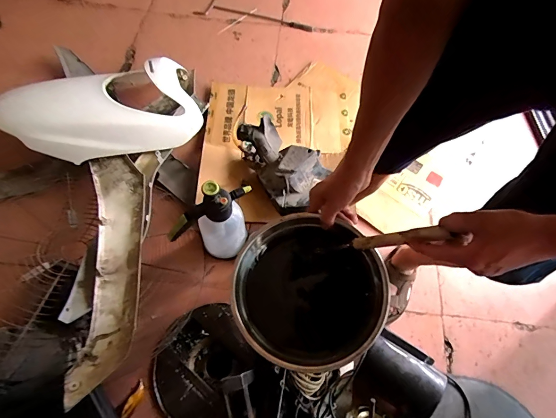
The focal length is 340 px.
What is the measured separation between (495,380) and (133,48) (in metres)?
1.657

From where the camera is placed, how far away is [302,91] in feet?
4.332

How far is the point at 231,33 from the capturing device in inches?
57.59

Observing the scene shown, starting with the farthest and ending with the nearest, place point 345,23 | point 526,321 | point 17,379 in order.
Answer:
point 345,23 > point 526,321 > point 17,379

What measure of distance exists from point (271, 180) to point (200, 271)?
0.343 meters

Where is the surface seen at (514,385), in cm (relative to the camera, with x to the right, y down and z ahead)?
(62.9, 47.0, 90.9)

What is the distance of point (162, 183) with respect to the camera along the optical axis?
1110 mm

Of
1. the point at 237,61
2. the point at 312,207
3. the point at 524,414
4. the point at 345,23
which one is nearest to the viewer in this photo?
the point at 312,207

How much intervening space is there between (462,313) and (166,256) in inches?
34.33

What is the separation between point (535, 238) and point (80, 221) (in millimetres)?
969

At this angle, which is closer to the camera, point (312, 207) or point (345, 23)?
point (312, 207)

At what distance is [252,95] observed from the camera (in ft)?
4.068

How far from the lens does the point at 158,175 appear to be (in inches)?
42.27

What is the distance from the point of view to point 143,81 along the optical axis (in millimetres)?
1247

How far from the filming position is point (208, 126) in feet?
3.918

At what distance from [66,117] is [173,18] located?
0.806 m

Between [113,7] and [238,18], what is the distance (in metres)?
0.542

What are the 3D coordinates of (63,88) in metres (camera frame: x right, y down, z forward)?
(-0.637, -0.355, 1.026)

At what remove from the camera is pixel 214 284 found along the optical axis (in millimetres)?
996

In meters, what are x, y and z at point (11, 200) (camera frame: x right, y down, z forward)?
(-0.731, -0.022, 0.940)

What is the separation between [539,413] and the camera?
0.883m

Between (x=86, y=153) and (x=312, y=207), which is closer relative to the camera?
(x=312, y=207)
